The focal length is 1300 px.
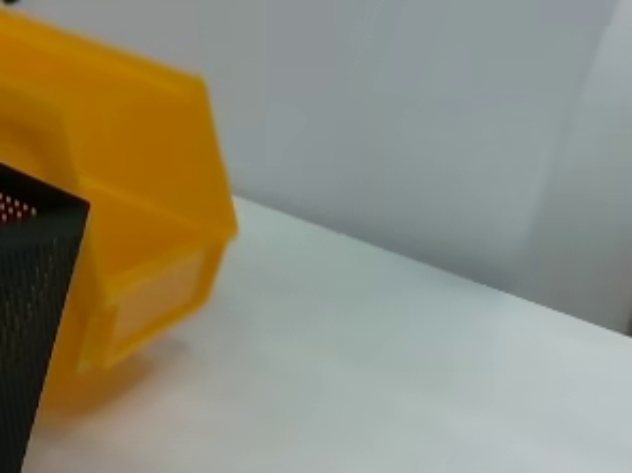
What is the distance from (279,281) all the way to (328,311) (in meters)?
0.038

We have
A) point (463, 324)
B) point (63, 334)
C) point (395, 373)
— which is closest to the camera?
point (63, 334)

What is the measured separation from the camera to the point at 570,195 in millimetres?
2703

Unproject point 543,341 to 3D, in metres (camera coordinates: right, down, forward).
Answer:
(0.128, 0.060, 0.765)

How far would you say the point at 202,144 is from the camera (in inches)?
22.39

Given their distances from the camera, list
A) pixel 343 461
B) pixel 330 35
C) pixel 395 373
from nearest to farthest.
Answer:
pixel 343 461 < pixel 395 373 < pixel 330 35

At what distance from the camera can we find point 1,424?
381 mm

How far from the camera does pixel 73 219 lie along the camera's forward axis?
0.371m

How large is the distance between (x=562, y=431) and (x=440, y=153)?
0.921 ft

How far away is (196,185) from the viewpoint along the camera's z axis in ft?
1.877

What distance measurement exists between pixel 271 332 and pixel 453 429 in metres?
0.103

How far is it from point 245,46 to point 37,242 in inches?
21.53

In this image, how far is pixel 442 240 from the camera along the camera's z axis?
34.93 inches

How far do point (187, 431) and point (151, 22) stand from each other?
45.1 cm

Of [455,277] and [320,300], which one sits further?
[455,277]

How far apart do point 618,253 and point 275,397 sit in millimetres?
2214

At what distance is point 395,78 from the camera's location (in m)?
0.873

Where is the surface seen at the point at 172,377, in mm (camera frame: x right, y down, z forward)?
(-61, 61, 557)

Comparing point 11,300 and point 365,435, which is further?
point 365,435

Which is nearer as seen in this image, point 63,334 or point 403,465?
point 63,334

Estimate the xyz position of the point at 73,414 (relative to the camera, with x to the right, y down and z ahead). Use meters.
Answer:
(-0.093, 0.069, 0.498)

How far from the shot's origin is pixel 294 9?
2.877 feet

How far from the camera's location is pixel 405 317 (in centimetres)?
73.3
